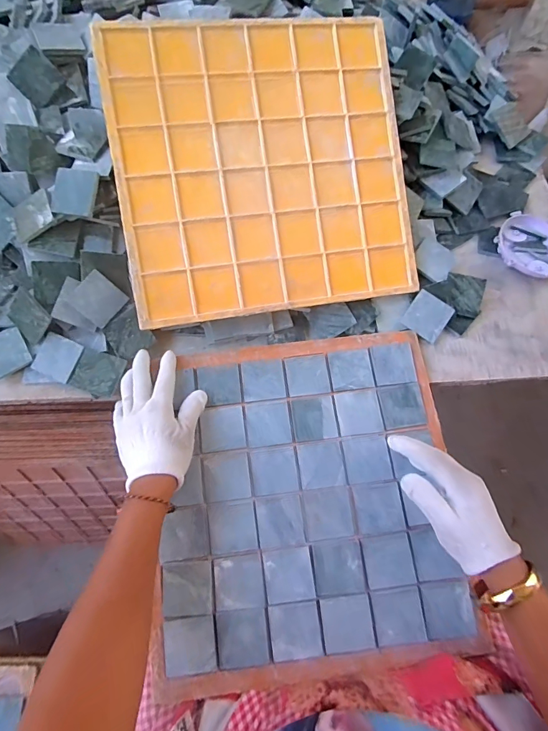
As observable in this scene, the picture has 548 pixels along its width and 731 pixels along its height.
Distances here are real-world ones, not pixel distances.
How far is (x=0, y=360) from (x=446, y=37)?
2.513ft

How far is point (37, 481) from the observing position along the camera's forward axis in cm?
63.2

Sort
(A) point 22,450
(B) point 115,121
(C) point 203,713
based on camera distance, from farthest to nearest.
1. (A) point 22,450
2. (B) point 115,121
3. (C) point 203,713

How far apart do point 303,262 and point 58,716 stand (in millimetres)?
444

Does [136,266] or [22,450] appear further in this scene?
[22,450]

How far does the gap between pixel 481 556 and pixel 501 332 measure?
0.28 metres

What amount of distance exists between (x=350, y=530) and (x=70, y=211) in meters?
0.46

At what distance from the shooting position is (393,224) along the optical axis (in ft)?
1.54

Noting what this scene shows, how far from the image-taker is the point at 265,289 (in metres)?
0.45

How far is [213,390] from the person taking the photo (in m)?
0.46

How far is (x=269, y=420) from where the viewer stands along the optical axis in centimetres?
45.2

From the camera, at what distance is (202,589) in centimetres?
40.1

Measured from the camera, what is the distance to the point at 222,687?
0.38m

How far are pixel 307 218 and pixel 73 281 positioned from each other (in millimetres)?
280

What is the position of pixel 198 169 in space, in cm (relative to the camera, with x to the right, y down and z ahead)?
(-8.4, -21.8, 43.8)

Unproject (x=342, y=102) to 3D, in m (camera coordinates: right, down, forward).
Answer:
(0.079, -0.303, 0.453)

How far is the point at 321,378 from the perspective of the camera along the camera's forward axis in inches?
18.31

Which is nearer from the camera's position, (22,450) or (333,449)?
(333,449)

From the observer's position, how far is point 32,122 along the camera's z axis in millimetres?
457

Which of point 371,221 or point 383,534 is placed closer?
point 383,534

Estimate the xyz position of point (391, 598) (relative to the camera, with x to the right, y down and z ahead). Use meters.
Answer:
(0.118, 0.233, 0.395)

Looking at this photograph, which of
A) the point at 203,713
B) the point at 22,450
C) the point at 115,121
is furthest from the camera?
the point at 22,450

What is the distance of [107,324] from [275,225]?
231mm
